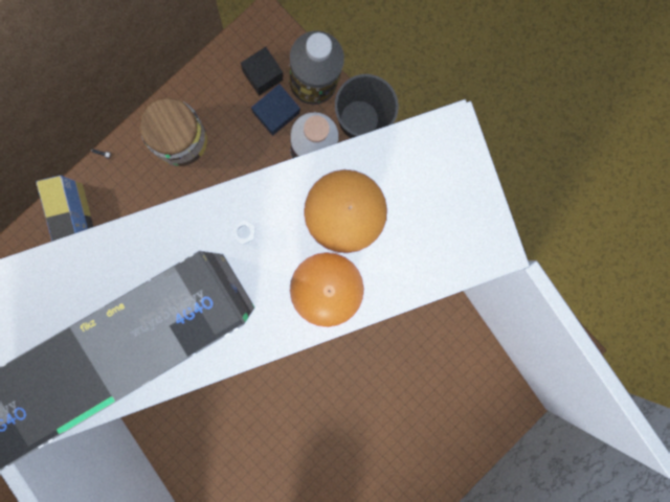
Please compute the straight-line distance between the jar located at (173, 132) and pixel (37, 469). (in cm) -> 41.1 cm
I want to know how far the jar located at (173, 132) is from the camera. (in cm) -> 78.7 cm
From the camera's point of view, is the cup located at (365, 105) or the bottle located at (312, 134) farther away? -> The cup
